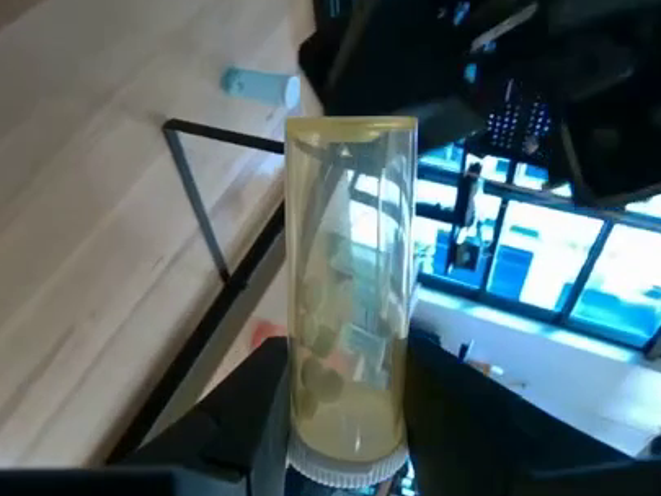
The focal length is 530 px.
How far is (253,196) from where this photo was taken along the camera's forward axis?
0.55 meters

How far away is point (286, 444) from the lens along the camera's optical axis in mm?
91

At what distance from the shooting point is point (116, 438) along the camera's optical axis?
0.44 metres

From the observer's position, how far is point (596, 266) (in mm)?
3474

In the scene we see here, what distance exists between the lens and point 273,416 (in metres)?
0.07

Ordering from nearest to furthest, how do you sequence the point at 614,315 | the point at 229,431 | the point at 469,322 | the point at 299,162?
1. the point at 229,431
2. the point at 299,162
3. the point at 614,315
4. the point at 469,322

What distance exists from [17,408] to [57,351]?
0.143ft

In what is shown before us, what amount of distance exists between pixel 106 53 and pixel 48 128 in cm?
6.3

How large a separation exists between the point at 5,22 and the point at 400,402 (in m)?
0.28

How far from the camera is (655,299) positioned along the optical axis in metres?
3.48

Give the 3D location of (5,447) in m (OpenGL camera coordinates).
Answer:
(-0.214, -0.132, -0.328)

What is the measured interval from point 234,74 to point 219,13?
0.160 feet

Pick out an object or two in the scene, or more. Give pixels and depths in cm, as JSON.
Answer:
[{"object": "yellow bottle", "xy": [348, 283], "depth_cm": 9.9}]

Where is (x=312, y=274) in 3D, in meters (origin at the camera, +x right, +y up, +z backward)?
(-0.004, -0.005, -0.101)

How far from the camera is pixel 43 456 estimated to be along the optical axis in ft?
1.19

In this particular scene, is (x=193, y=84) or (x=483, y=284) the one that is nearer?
(x=193, y=84)

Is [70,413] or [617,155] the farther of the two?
[70,413]

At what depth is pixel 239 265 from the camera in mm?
564
